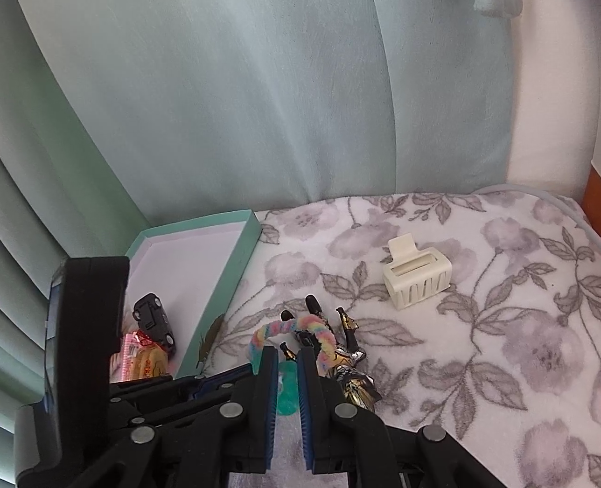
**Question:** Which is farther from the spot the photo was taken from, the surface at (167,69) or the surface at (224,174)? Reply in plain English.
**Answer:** The surface at (224,174) is further.

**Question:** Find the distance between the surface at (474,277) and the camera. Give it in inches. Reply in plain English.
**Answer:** Estimated at 8.2in.

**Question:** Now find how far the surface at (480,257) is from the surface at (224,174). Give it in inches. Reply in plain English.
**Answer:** My estimate is 11.7in.

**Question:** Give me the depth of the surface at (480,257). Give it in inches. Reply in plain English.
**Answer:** Around 8.7in.

